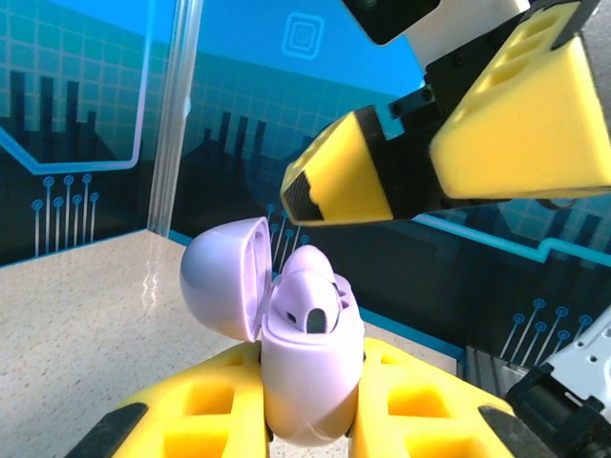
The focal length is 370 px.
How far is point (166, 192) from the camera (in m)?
0.867
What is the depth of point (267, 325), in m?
0.069
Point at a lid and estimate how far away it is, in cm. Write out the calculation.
Location: (225, 264)
Opposite edges: (226, 224), (226, 335)
Apparent span = 335 − 224 = 111 px
Physical span ≈ 2.2 cm
Distance from the camera = focal length × physical span / apparent span = 370 × 2.2 / 111 = 7.3 cm
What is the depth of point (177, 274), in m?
0.696
